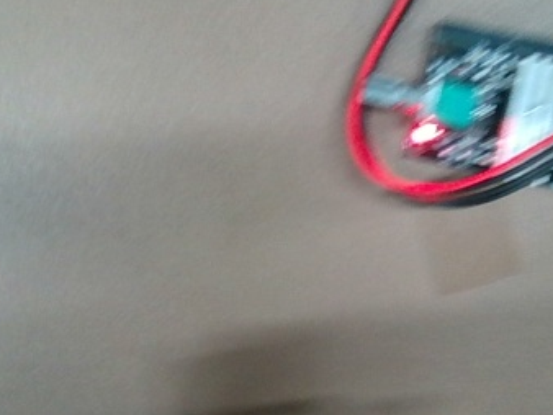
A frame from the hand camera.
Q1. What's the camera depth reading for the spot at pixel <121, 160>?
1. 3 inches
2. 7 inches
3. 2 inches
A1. 2

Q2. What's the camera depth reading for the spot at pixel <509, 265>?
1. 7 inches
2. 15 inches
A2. 1

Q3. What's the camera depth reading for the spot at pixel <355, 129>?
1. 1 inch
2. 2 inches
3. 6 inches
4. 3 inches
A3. 3

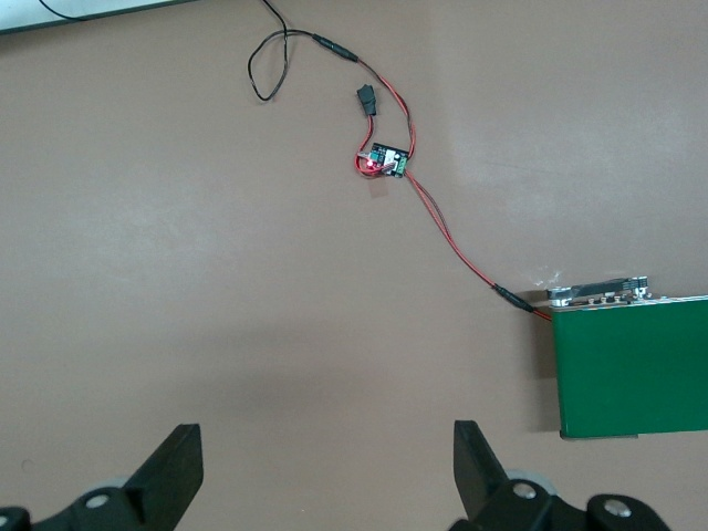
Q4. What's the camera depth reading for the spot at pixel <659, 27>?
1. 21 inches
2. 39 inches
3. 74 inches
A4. 1

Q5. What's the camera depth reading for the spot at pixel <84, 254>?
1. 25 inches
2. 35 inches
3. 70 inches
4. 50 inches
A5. 1

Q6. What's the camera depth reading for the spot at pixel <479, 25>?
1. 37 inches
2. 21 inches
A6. 2

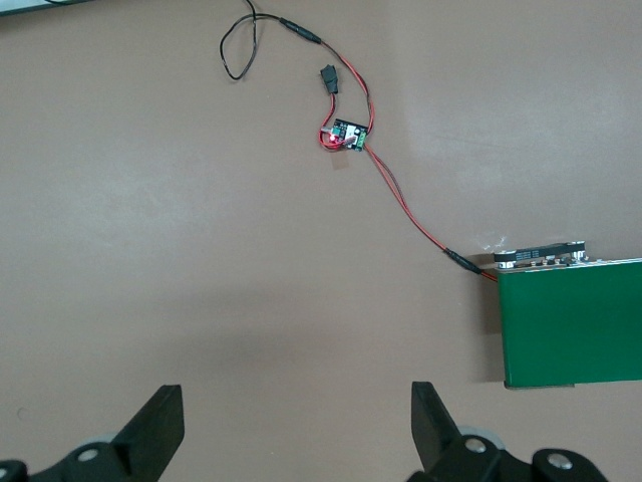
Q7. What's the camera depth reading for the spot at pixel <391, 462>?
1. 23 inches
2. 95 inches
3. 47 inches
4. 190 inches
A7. 1

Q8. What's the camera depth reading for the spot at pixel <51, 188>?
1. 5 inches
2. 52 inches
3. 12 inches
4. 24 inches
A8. 4

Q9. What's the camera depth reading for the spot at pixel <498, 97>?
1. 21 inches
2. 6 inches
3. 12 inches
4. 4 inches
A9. 1

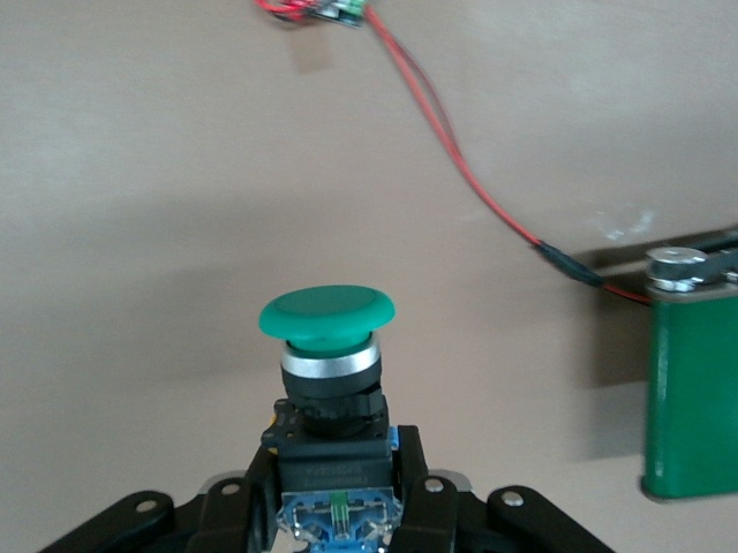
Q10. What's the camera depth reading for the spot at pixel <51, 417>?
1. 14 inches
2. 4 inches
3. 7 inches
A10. 1

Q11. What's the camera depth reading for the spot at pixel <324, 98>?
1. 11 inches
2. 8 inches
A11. 1

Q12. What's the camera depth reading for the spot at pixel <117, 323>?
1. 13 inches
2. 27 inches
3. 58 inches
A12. 1

